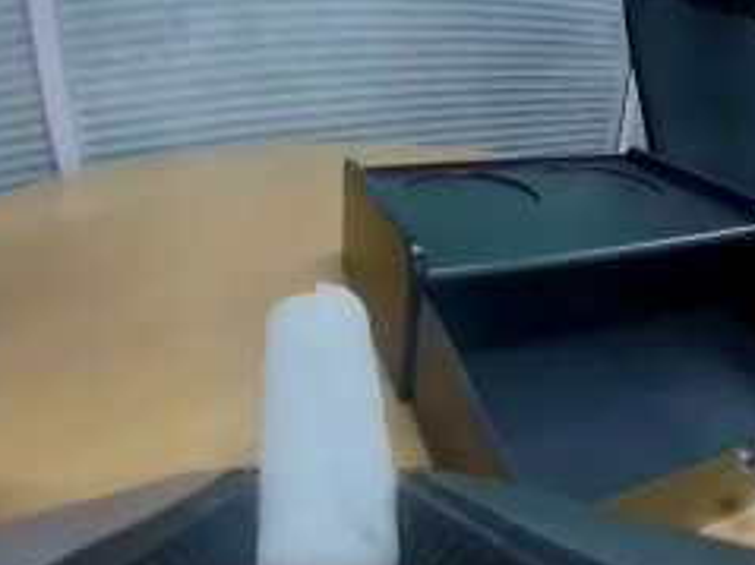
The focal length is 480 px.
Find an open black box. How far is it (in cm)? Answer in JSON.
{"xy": [646, 333], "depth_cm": 23.9}
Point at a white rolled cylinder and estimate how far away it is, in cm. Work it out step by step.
Pixel: (330, 446)
Edge pixels: (260, 448), (390, 448)
Span in pixels = 390 - 260 = 130 px
Real span ≈ 3.3 cm
Distance from the camera = focal length × real span / span in pixels = 480 × 3.3 / 130 = 12.2 cm
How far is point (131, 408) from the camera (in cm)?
21.7
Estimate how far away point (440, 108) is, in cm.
78.6
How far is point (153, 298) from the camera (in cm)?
30.8
